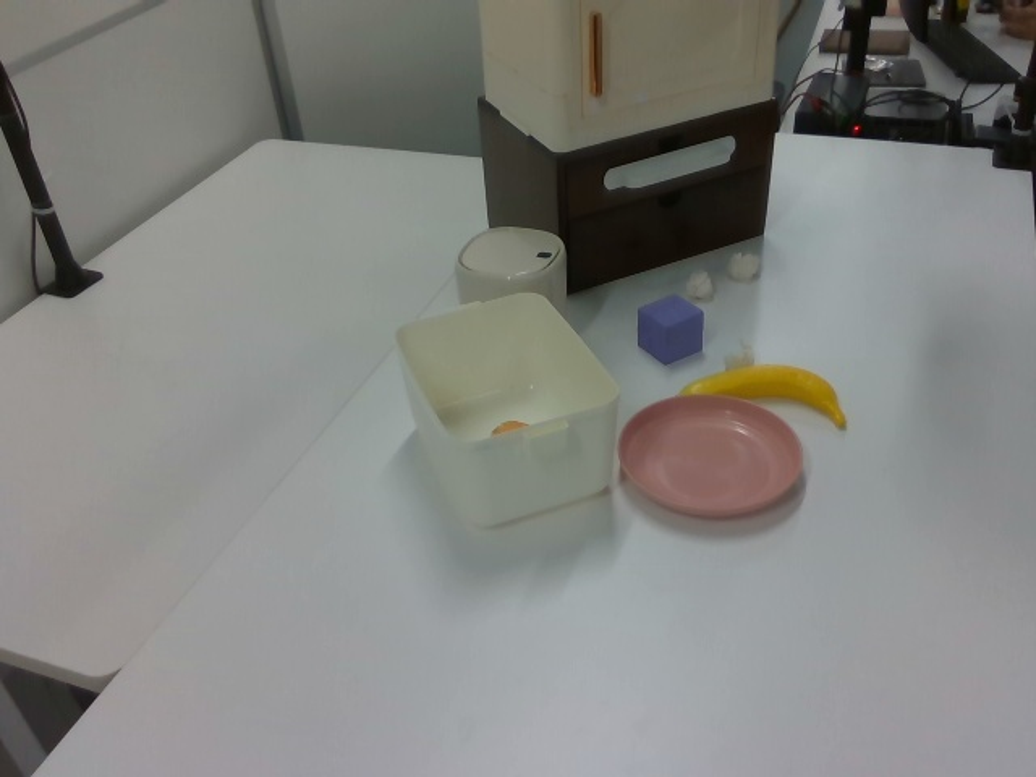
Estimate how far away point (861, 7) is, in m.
1.043
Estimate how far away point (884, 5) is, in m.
1.116
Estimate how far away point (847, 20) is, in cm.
105.0
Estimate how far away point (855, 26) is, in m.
1.055
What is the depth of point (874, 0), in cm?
111.9
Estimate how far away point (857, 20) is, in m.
1.048
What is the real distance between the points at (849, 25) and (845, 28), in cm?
0.8
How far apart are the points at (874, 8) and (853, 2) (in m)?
0.097
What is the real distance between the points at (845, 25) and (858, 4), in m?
0.025
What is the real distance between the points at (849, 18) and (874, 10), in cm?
9.8
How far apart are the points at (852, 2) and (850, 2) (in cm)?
0.2
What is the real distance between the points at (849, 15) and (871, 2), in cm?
9.8
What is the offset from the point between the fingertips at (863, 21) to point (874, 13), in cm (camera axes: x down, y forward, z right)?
-2.1, 3.1, 2.4
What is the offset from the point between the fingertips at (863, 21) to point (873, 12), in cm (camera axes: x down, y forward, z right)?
-2.2, 3.1, 2.2
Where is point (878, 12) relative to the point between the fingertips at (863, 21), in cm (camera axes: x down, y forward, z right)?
-2.1, 2.8, 2.6
